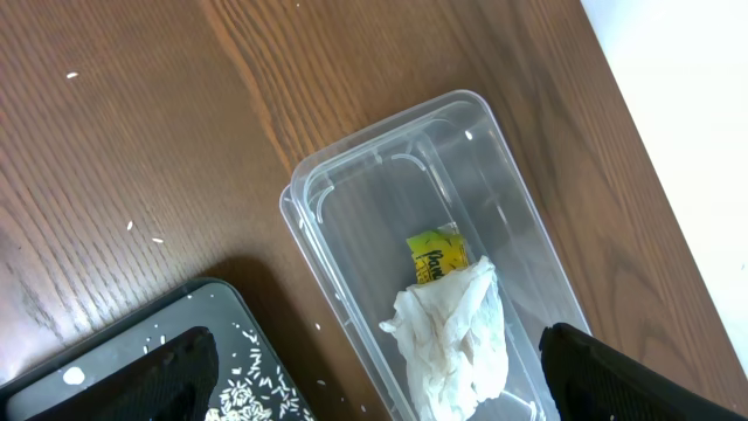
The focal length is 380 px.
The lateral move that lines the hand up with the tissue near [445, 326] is 5.5 centimetres to the right.
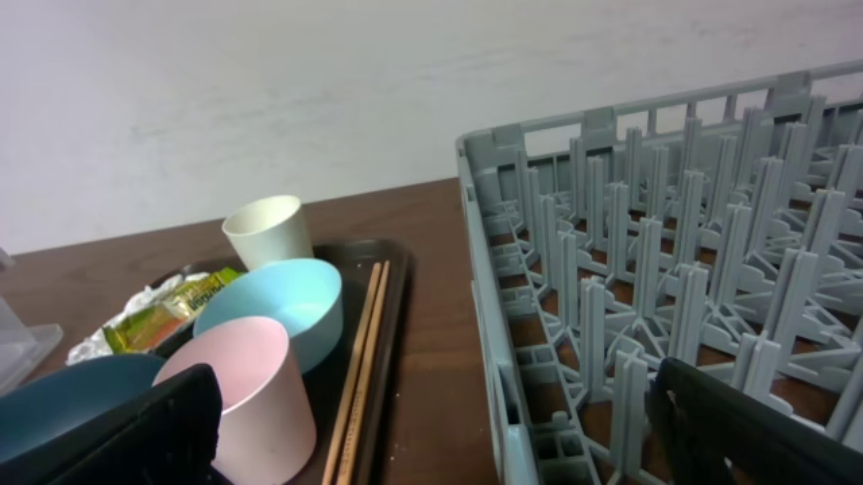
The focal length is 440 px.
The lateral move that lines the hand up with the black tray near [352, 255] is 8.4 centimetres to the left.
